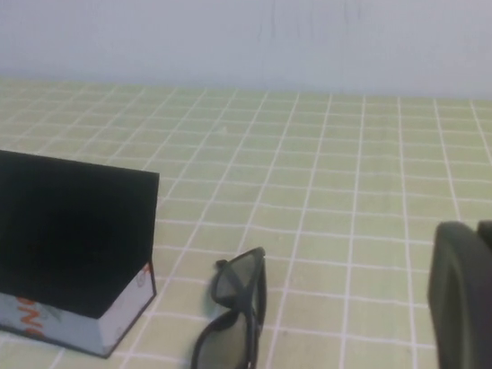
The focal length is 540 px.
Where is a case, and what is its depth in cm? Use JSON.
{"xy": [65, 244], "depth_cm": 41.9}
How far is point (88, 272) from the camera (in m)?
0.406
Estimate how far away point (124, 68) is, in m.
0.881
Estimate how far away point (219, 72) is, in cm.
85.0
